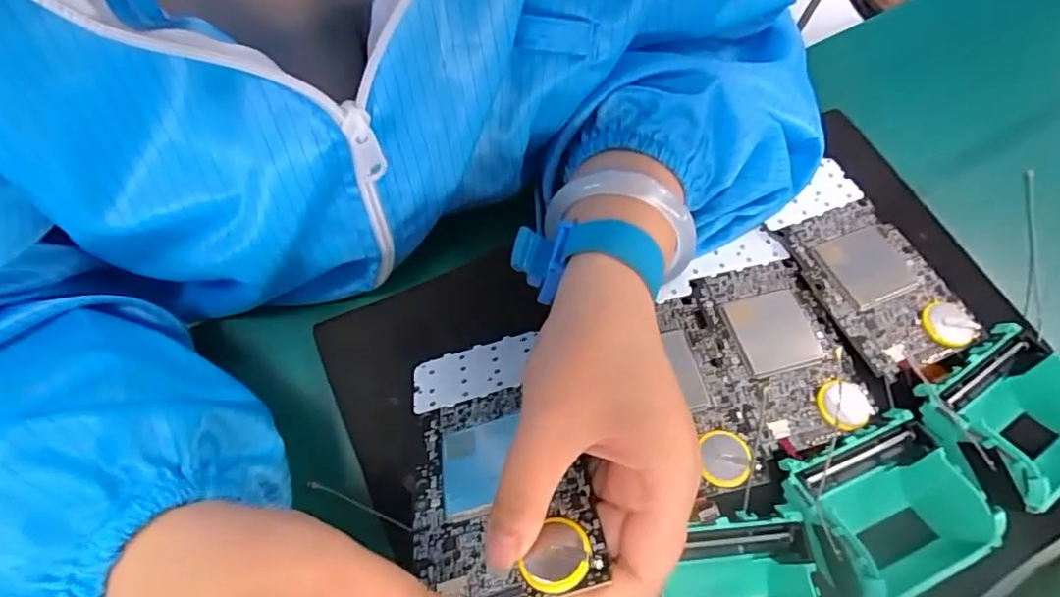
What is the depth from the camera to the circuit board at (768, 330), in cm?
28.6
